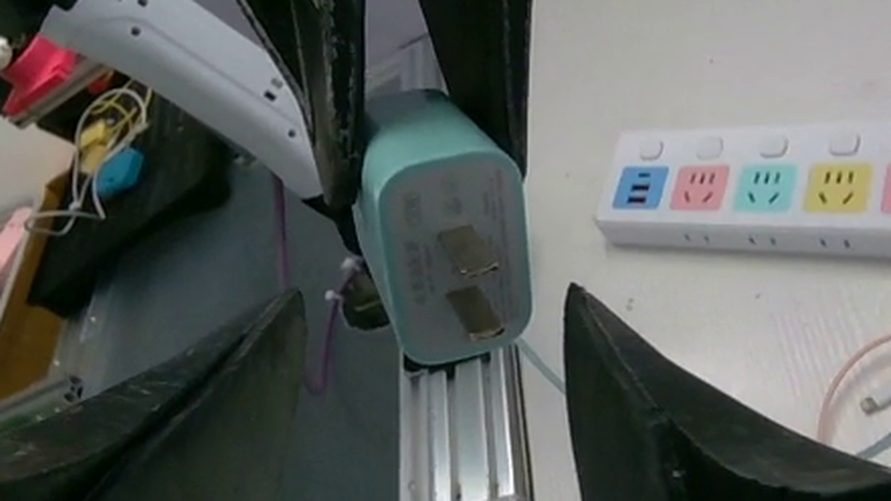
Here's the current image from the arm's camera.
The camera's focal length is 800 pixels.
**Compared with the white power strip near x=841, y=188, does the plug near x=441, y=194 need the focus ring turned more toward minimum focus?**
yes

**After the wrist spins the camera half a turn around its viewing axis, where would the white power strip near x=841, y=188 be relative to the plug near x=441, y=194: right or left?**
left

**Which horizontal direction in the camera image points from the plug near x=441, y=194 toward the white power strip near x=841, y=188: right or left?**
right

